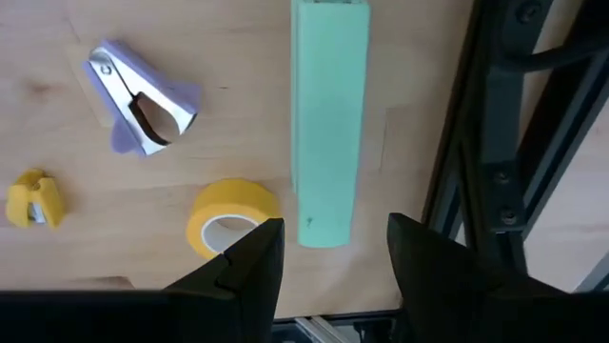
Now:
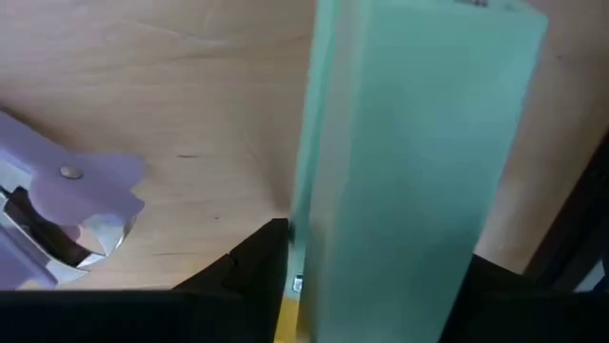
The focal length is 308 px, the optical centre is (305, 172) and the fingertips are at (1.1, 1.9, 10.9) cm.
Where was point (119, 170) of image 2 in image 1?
[190, 90]
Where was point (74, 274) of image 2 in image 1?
[156, 149]
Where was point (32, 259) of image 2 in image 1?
[136, 139]
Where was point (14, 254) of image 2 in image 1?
[129, 134]
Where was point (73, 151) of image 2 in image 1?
[165, 76]
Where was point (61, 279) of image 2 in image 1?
[147, 152]
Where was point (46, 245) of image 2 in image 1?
[146, 131]
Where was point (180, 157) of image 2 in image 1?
[221, 88]
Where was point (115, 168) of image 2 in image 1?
[188, 89]
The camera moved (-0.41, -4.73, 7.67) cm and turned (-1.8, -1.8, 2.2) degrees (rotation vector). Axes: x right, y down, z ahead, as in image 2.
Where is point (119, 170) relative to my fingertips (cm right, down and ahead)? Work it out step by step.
Match in image 1: (190, 90)
Lens distortion: small
Corrected for the turn = (190, 90) rotated by (1.8, 1.8, -2.2) degrees = (197, 85)
Disparity in y = 85 - 170 = -85 px
Pixels from centre = 85 - 172 = -87 px
Depth = (focal length * move down - pixels from centre * move ahead) / disparity = (308 * (-4.73) - (-87) * 7.67) / (-85) = (-1456.84 - (-667.29)) / (-85) = -789.55 / (-85) = 9.3 cm
Right of the camera = (x - centre x) * depth / focal length = (119 - 305) * 9.3 / 308 = -5.6 cm
Down from the camera = (y - centre y) * depth / focal length = (170 - 172) * 9.3 / 308 = -0.1 cm
Offset = (right, down, depth) - fingertips = (-5.6, -0.1, 9.3) - (1.1, 1.9, 10.9) = (-6.7, -2.0, -1.6) cm
Between the fingers? no
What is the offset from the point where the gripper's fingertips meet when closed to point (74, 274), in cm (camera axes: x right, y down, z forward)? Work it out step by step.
Match in image 1: (156, 149)
Lens distortion: small
Corrected for the turn = (156, 149) rotated by (1.8, 1.8, -2.2) degrees = (166, 145)
Disparity in y = 145 - 274 = -129 px
Pixels from centre = 145 - 172 = -27 px
Depth = (focal length * move down - pixels from centre * move ahead) / disparity = (308 * (-4.73) - (-27) * 7.67) / (-129) = (-1456.84 - (-207.09)) / (-129) = -1249.75 / (-129) = 9.7 cm
Right of the camera ≈ -7.4 cm
Down from the camera ≈ 3.3 cm
Offset = (right, down, depth) - fingertips = (-7.4, 3.3, 9.7) - (1.1, 1.9, 10.9) = (-8.5, 1.4, -1.2) cm
Between the fingers? no
